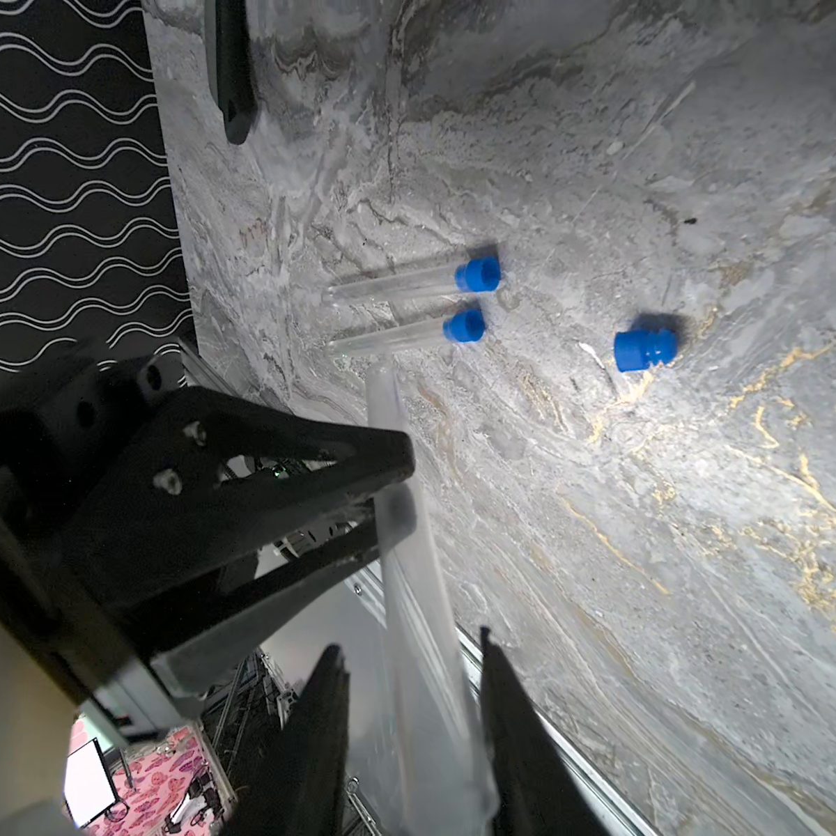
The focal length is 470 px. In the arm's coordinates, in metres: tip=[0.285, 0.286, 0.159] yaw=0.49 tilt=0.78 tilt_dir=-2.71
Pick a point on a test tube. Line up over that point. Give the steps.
Test tube: pixel (475, 276)
Going straight down, the gripper lands at: (685, 426)
Error right in the image ≈ -0.106 m
Error up in the image ≈ 0.046 m
Image right, in the arm's axes = (cos(yaw), sin(yaw)) = (cos(0.49), sin(0.49)) = (0.882, 0.471)
Image up, in the arm's axes = (-sin(yaw), cos(yaw)) = (-0.471, 0.882)
Move = error right × image right + error up × image up = -0.106 × (0.882, 0.471) + 0.046 × (-0.471, 0.882) = (-0.115, -0.009) m
New position = tip + move = (0.285, 0.286) + (-0.115, -0.009) = (0.170, 0.277) m
Distance to move = √((-0.115)² + (-0.009)²) = 0.115 m
Lined up already (within 0.02 m)? 0.115 ≥ 0.02, so no
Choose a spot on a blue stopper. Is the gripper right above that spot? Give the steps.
Blue stopper: pixel (643, 350)
Going straight down, the gripper lands at: (685, 426)
Error right in the image ≈ -0.018 m
Error up in the image ≈ 0.030 m
Image right, in the arm's axes = (cos(yaw), sin(yaw)) = (cos(0.49), sin(0.49)) = (0.882, 0.471)
Image up, in the arm's axes = (-sin(yaw), cos(yaw)) = (-0.471, 0.882)
Move = error right × image right + error up × image up = -0.018 × (0.882, 0.471) + 0.030 × (-0.471, 0.882) = (-0.030, 0.018) m
New position = tip + move = (0.285, 0.286) + (-0.030, 0.018) = (0.255, 0.304) m
Distance to move = √((-0.030)² + 0.018²) = 0.035 m
Lined up (within 0.02 m)? 0.035 ≥ 0.02, so no
